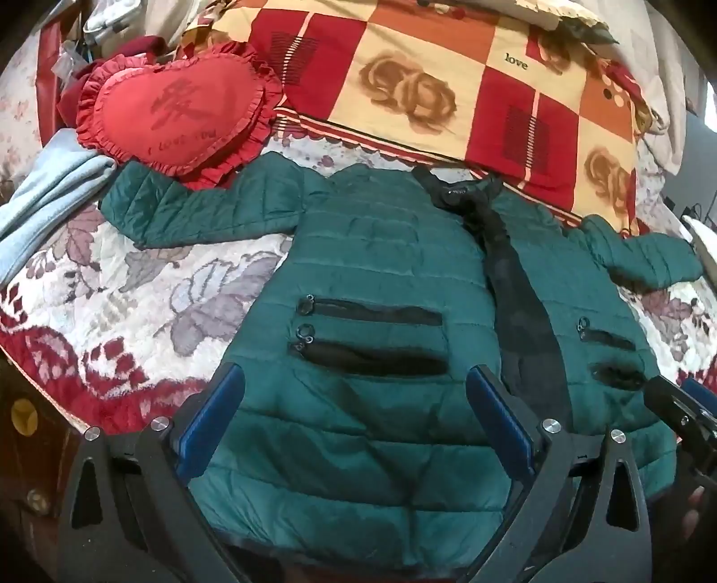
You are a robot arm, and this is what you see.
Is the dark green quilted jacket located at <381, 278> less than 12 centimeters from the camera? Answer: no
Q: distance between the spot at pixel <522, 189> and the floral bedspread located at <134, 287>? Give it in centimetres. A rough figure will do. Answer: 69
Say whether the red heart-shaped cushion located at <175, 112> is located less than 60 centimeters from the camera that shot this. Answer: yes
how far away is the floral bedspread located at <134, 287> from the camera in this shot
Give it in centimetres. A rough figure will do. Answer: 28
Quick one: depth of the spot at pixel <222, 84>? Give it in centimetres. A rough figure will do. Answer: 39
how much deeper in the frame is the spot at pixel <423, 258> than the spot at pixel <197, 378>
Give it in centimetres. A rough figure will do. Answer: 7
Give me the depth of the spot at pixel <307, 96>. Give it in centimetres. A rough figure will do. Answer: 44
